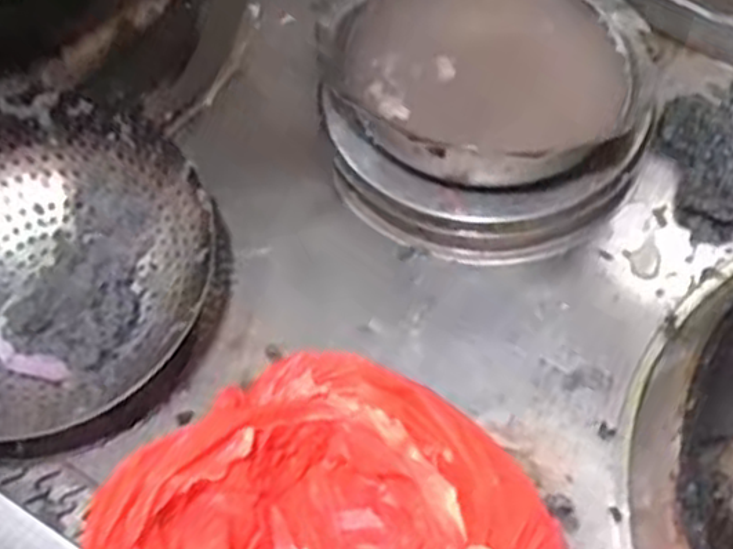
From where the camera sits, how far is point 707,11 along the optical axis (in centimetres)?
94.6

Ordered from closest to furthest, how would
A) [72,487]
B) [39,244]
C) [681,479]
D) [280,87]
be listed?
[681,479]
[72,487]
[39,244]
[280,87]

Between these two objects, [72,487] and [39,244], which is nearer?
[72,487]

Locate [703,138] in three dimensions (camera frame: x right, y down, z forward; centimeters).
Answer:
(30.5, -12.3, 87.5)

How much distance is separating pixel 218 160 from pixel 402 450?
0.419 m

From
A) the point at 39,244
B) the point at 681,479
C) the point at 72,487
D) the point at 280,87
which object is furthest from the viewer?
the point at 280,87

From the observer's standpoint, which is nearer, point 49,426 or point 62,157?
point 49,426

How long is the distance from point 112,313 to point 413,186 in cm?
27.9

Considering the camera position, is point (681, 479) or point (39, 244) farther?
point (39, 244)

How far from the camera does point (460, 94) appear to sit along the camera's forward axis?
0.878 metres

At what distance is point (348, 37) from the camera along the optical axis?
2.907 feet

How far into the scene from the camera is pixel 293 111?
103.8cm

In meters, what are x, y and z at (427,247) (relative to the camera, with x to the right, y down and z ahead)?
(0.055, -0.023, 0.869)

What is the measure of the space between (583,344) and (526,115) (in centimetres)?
21.0

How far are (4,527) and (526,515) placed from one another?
14.66 inches

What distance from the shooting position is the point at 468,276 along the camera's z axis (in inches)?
34.00

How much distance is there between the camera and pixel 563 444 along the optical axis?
2.563 feet

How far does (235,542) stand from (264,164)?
438 millimetres

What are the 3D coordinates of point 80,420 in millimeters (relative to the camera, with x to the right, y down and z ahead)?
(-217, 112, 752)

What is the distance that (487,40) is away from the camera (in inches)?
35.09

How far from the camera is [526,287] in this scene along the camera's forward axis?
856mm

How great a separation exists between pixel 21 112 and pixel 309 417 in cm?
37.2

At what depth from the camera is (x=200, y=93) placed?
3.208ft
